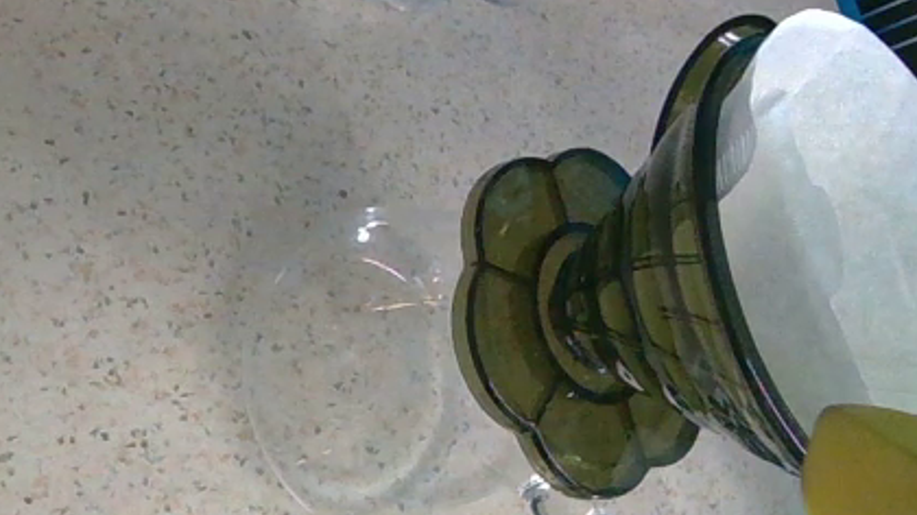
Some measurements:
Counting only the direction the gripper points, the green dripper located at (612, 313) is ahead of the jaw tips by 9.1 cm.
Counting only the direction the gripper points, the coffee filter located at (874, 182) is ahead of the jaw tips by 10.0 cm.
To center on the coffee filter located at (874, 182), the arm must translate right.
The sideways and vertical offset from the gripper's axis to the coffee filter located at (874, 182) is 11.1 cm right and 2.3 cm down.
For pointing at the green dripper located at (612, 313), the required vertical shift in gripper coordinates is down.
